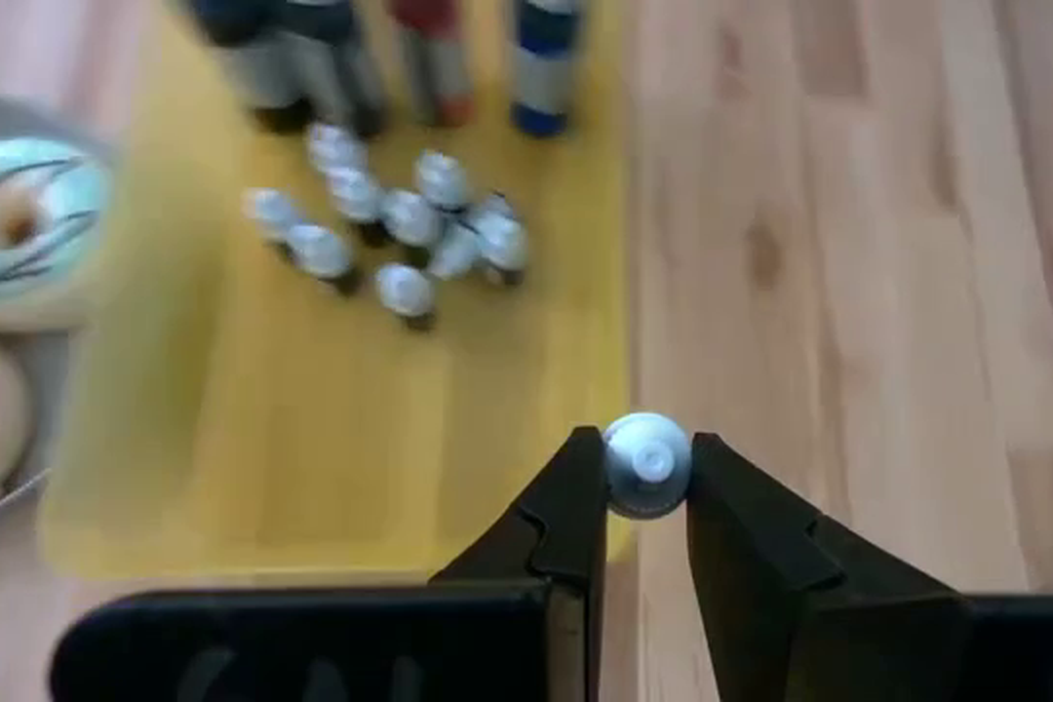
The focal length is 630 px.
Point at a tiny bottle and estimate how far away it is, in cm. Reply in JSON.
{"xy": [332, 57], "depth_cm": 25.5}
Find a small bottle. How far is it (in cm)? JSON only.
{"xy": [236, 28], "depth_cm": 24.1}
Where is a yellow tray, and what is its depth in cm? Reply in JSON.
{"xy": [297, 437], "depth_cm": 26.8}
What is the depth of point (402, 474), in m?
0.269
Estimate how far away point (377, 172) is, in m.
0.306
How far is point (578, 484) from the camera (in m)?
0.083
